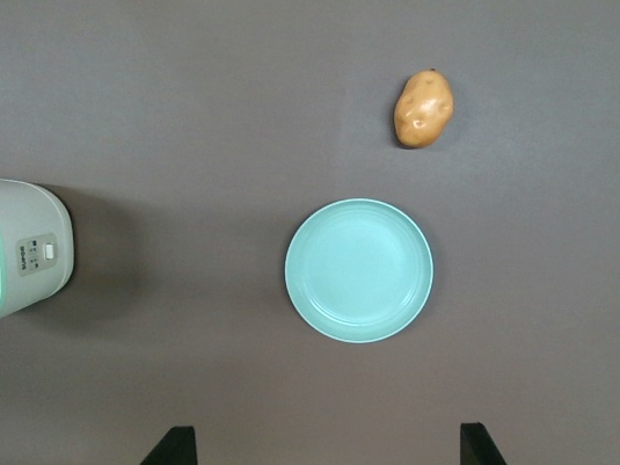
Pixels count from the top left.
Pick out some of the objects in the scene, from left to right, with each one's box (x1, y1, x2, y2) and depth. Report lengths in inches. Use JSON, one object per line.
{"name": "turquoise plate", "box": [285, 198, 433, 343], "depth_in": 24.2}
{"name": "brown potato", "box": [394, 68, 453, 147], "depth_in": 20.8}

